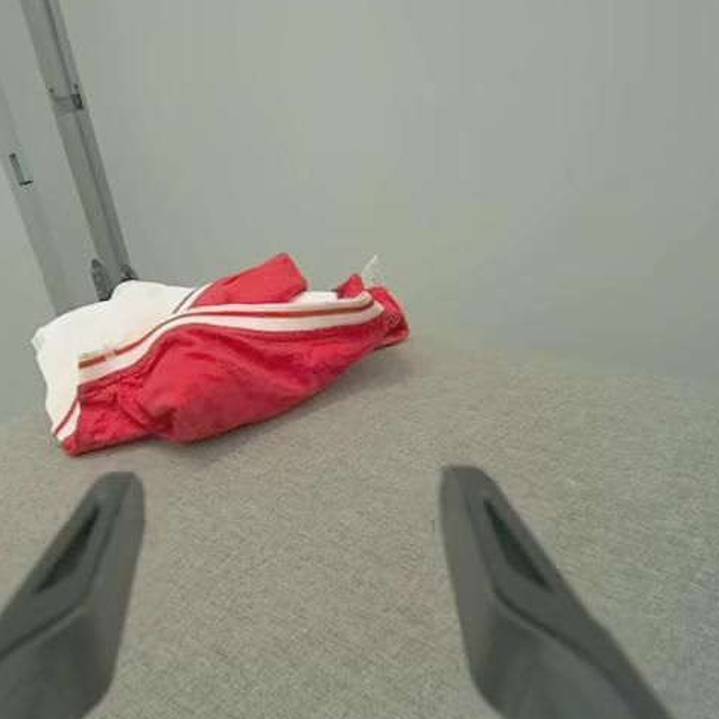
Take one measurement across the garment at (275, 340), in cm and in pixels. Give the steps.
Actual span ≈ 21.2 cm
Endpoints: (45, 381), (402, 318)
Span in the image = √((402 − 45)² + (381 − 318)²) = 363 px
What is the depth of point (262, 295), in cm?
45.3
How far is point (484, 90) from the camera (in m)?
0.678
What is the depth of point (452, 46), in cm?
68.0
